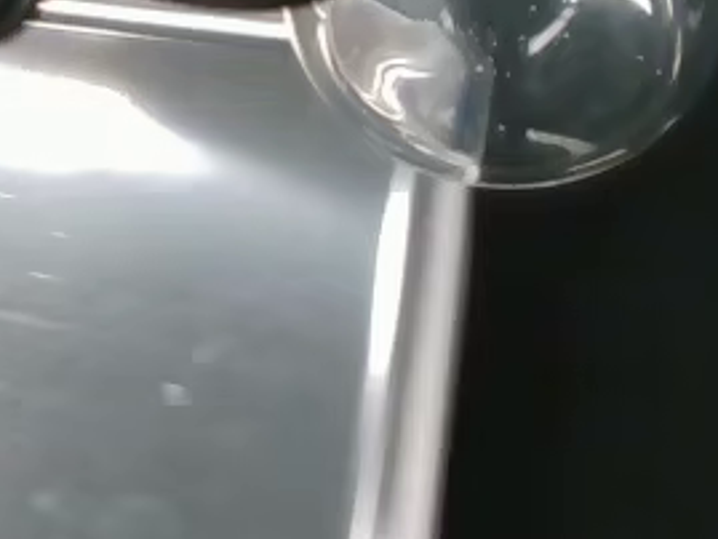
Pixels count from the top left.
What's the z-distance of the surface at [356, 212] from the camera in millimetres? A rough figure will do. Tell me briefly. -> It's 318mm away.
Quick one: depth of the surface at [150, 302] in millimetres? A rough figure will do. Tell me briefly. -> Roughly 307mm.
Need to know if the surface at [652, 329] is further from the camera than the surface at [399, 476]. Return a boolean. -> True
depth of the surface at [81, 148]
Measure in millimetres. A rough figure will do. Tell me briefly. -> It's 327mm away.
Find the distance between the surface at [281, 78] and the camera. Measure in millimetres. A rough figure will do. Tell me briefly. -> 336mm, roughly.
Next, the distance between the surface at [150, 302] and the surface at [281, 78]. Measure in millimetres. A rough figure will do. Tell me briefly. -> They're about 59mm apart.
